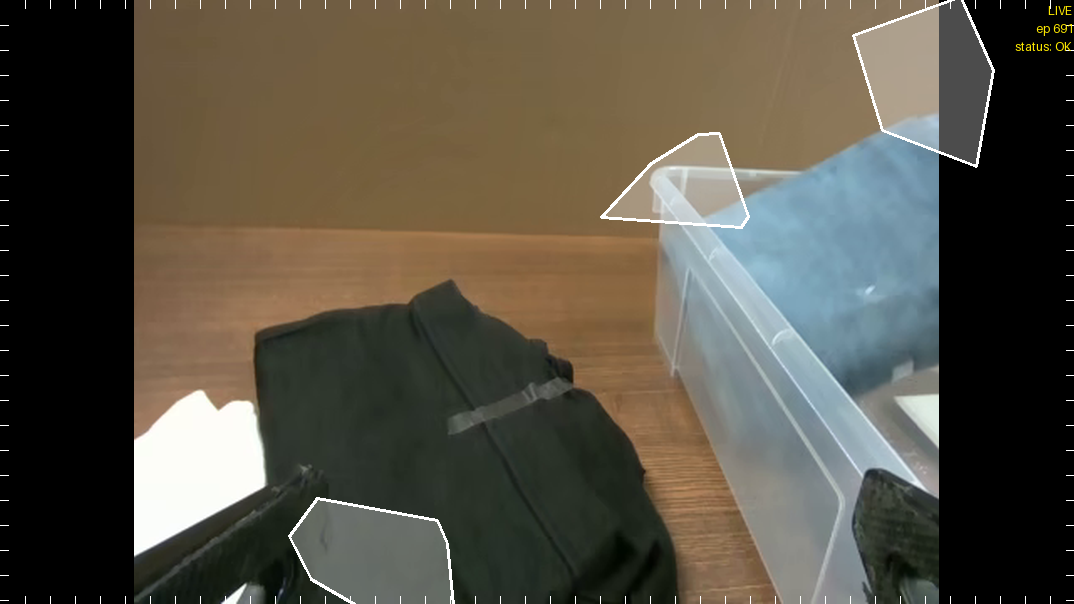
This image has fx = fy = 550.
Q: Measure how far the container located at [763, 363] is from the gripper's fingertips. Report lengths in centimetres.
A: 15.3 cm
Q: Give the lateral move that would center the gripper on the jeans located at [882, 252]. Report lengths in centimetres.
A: 16.3 cm right
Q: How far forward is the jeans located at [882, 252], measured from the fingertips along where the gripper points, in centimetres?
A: 22.0 cm
